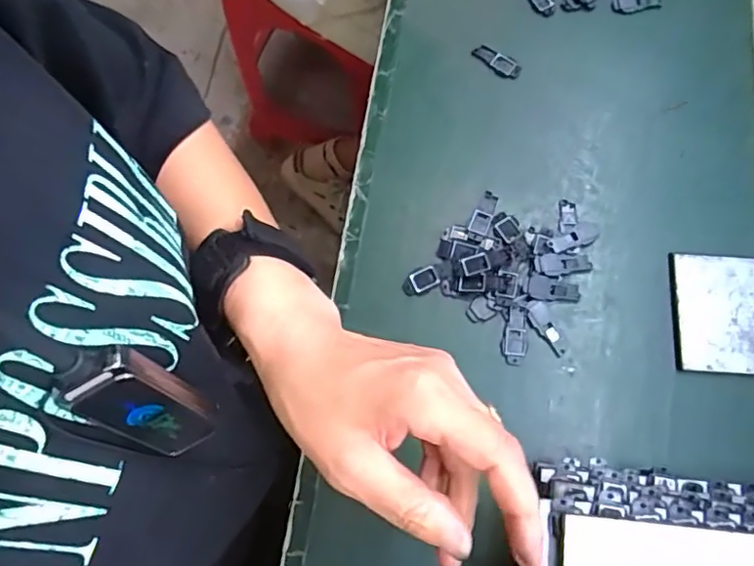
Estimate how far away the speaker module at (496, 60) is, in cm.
44.2
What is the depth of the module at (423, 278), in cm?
38.2
